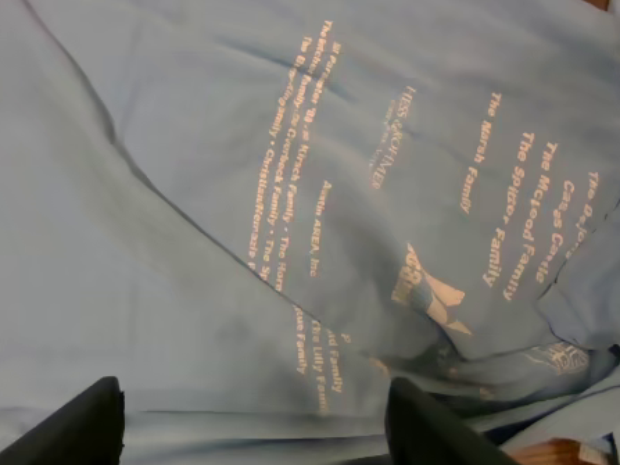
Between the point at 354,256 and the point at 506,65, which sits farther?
the point at 506,65

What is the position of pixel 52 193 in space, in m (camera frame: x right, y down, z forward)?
(-0.124, -0.019, 0.204)

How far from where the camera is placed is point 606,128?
0.335m

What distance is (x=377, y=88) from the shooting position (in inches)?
10.73

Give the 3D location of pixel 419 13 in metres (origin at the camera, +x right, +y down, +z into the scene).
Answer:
(0.066, -0.135, 0.287)

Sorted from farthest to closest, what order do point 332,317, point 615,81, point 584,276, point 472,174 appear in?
point 615,81 → point 584,276 → point 472,174 → point 332,317

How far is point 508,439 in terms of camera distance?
0.284 metres

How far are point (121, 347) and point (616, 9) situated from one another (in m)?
0.399

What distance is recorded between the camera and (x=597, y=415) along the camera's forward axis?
1.005ft

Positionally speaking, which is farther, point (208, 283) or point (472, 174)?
point (472, 174)

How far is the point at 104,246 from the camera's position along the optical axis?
0.211 m

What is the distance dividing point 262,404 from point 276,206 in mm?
106

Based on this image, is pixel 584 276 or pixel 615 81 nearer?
pixel 584 276

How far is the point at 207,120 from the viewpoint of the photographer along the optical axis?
23.4 centimetres

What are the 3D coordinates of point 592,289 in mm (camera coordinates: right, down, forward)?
(185, 38, 317)

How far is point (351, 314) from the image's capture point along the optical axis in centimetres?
25.6

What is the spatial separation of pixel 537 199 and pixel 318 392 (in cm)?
18.9

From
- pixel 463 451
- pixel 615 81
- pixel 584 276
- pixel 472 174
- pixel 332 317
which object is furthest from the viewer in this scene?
pixel 615 81

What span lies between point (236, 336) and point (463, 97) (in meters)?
0.202

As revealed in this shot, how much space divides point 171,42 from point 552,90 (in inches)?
9.84

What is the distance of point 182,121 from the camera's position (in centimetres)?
23.0

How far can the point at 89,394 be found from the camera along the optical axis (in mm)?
78

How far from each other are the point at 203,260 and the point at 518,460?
23.0 centimetres
